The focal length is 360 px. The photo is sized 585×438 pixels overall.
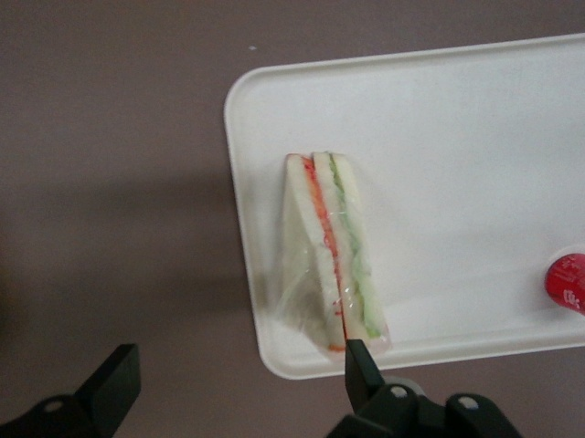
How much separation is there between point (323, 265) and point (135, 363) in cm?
13.1

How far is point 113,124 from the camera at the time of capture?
280 millimetres

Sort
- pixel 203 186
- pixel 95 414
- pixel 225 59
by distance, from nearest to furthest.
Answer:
pixel 95 414 → pixel 225 59 → pixel 203 186

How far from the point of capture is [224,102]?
27.9cm

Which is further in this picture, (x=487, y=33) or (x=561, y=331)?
(x=561, y=331)

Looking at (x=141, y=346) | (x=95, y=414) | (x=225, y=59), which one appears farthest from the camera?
(x=141, y=346)

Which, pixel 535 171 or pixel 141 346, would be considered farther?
pixel 141 346

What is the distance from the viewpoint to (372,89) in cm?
28.0

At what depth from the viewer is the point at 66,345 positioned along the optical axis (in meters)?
0.323

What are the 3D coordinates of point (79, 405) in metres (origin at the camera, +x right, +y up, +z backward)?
(-0.064, -0.054, -0.105)

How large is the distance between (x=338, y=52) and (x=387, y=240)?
159mm

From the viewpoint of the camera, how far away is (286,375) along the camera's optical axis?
0.333m

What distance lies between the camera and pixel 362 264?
23.8 centimetres

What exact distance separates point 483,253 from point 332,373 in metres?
0.179

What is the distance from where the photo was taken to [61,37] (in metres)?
0.264

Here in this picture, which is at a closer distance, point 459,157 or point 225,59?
point 225,59

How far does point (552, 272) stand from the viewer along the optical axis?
318 millimetres

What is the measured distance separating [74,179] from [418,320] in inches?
12.73

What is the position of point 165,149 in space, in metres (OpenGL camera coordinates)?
(-0.104, 0.060, -0.286)

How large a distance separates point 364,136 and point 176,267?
0.195 metres

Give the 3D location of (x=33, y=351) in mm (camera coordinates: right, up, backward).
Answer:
(-240, -118, -324)

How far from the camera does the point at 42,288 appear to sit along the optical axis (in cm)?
31.0

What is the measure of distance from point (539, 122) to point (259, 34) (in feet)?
0.781
